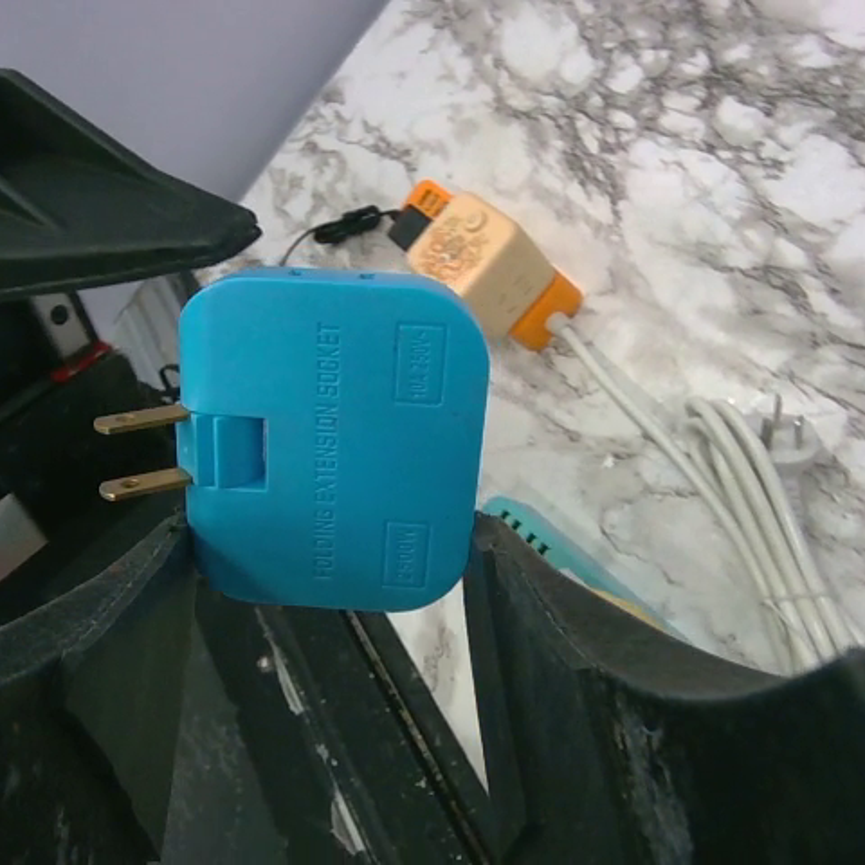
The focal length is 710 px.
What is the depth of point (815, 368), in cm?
35.1
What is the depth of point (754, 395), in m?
0.37
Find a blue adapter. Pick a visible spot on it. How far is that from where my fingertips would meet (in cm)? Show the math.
Where the fingertips would meet: at (345, 530), depth ≈ 14.9 cm
Blue adapter: at (328, 433), depth ≈ 12.6 cm
Ahead = object depth − fingertip depth = 12.6 − 14.9 = -2.3 cm
Right of the fingertips ≈ -0.2 cm
Down from the fingertips ≈ -2.0 cm
Distance = √(ahead² + right² + down²) = √((-2.3)² + (-0.2)² + (-2.0)²) = 3.1 cm
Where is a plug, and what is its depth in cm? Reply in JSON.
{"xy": [469, 247], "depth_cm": 39.4}
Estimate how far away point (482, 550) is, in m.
0.12
